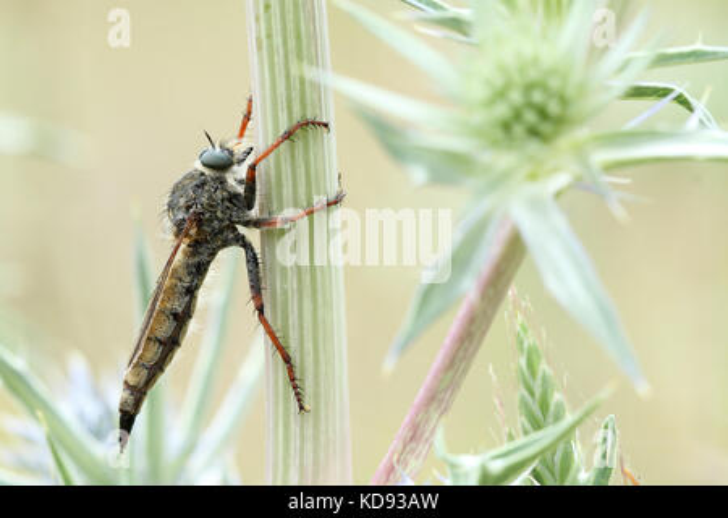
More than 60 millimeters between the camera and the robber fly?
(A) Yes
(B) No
A
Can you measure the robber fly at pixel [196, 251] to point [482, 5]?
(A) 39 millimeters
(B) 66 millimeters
A
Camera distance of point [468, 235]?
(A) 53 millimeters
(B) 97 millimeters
A
